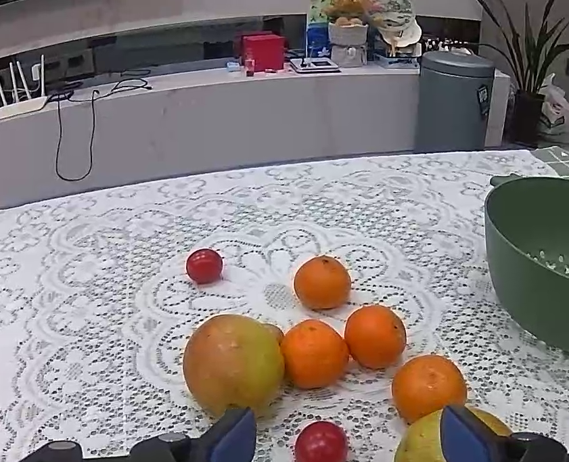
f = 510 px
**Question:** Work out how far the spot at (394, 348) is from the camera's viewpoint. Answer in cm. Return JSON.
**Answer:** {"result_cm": 32.8}

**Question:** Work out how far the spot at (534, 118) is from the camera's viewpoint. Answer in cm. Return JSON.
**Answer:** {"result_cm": 191.3}

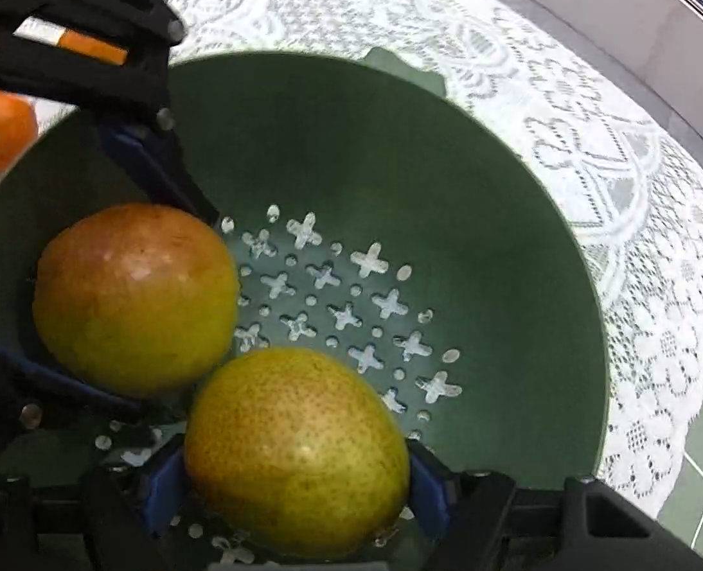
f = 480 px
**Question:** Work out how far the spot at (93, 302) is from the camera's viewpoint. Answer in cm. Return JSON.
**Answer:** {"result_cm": 11.9}

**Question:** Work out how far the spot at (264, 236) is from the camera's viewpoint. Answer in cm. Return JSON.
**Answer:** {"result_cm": 21.4}

